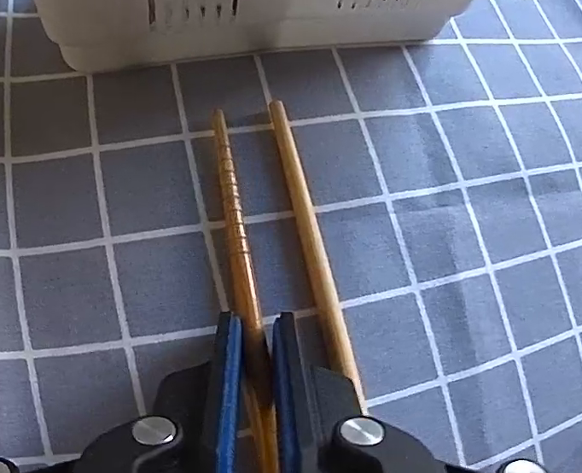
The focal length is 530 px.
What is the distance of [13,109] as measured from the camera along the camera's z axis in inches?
5.44

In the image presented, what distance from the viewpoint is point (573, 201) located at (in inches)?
6.54

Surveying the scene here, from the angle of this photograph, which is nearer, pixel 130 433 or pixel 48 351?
pixel 130 433

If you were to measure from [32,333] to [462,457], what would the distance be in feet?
0.395

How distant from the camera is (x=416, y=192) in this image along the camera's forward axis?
0.507 ft

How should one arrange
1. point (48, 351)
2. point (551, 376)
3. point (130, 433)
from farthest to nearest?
1. point (551, 376)
2. point (48, 351)
3. point (130, 433)

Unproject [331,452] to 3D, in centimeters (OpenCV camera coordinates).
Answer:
(0.7, 3.5, 7.9)

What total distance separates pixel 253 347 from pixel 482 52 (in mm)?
135

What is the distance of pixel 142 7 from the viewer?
0.123 meters

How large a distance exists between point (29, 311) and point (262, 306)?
0.061 metres

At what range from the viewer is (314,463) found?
78mm

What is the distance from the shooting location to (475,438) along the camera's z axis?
0.443ft

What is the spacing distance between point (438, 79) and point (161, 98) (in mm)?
92

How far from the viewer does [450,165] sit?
16.0 cm

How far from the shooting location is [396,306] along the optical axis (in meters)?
0.143

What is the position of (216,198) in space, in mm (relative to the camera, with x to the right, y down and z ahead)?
(-20, -10, 142)

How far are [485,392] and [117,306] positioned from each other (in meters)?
0.104

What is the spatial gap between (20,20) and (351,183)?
0.121m

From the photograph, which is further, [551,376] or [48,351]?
[551,376]

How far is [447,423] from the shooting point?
0.443ft

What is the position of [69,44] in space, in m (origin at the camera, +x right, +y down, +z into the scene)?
(-0.062, -0.053, 0.131)

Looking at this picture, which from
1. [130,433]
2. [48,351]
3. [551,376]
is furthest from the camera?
[551,376]
